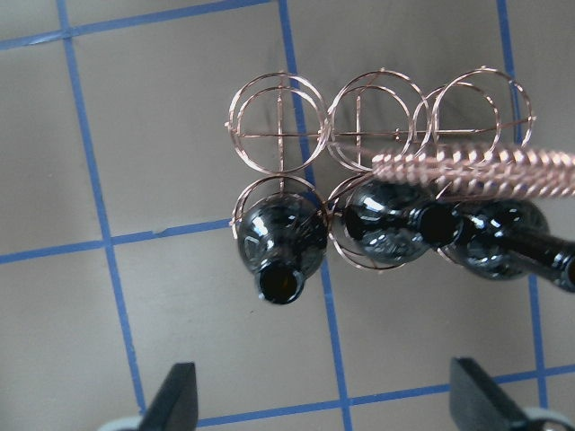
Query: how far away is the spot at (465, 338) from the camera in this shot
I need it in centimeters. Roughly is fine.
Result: About 49 cm from the camera.
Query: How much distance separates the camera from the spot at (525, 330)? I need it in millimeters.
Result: Its depth is about 490 mm.
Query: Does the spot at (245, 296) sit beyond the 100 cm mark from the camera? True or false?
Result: False.
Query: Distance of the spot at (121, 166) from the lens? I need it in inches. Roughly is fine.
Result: 19 in.
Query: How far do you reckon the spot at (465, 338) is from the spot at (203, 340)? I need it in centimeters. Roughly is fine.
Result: They're about 31 cm apart.
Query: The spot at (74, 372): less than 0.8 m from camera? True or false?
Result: True.
